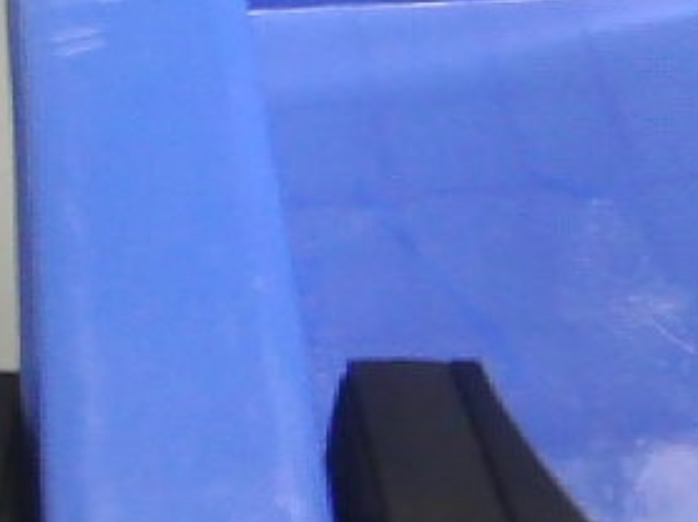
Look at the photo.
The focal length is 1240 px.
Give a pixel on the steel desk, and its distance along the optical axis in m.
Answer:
This photo doesn't show any steel desk.
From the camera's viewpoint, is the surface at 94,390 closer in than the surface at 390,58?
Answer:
yes
